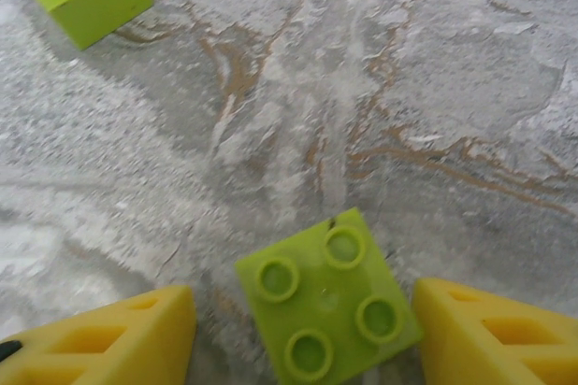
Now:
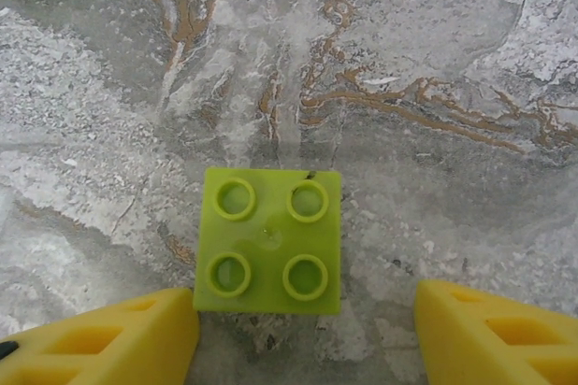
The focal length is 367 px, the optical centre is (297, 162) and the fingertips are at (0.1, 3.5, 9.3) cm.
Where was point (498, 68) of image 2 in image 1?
[542, 130]
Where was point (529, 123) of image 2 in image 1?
out of view
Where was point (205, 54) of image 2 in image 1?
[254, 107]
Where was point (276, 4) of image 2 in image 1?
[323, 62]
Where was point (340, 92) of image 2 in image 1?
[385, 148]
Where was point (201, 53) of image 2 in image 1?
[251, 106]
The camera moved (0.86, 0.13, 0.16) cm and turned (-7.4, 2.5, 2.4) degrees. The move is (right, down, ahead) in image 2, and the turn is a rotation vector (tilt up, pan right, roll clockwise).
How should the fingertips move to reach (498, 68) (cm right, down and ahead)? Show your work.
Same point in image 1: (542, 130)
Lens distortion: small
With the camera's turn undone = (542, 130) rotated by (7.4, -2.5, -2.4) degrees = (522, 73)
Parallax in x = 522 − 498 = 24 px
Pixels from centre = 522 − 297 = 225 px
Depth = (focal length × move right − pixels from centre × move ahead) ÷ parallax = (367 × 0.86 − 225 × 0.16) ÷ 24 = (315.62 − 36) ÷ 24 = 279.62 ÷ 24 = 11.7 cm
Right of the camera = (x − centre x) × depth ÷ focal length = (498 − 297) × 11.7 ÷ 367 = 6.4 cm
Down from the camera = (y − centre y) × depth ÷ focal length = (68 − 162) × 11.7 ÷ 367 = -3.0 cm
Offset = (right, down, depth) − fingertips = (6.4, -3.0, 11.7) − (0.1, 3.5, 9.3) = (6.3, -6.5, 2.4) cm
Would closing now pinch that exact spot? no
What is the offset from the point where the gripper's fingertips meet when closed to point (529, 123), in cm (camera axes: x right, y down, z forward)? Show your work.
Same point in image 1: out of view, so can't triangulate
Estimated depth ≈ 10.9 cm
Right of the camera = (x − centre x) × depth ÷ focal length = (529 − 297) × 10.9 ÷ 367 = 6.9 cm
Down from the camera = (y − centre y) × depth ÷ focal length = (123 − 162) × 10.9 ÷ 367 = -1.2 cm
Offset = (right, down, depth) − fingertips = (6.9, -1.2, 10.9) − (0.1, 3.5, 9.3) = (6.8, -4.7, 1.6) cm
Would closing now pinch that exact spot? no
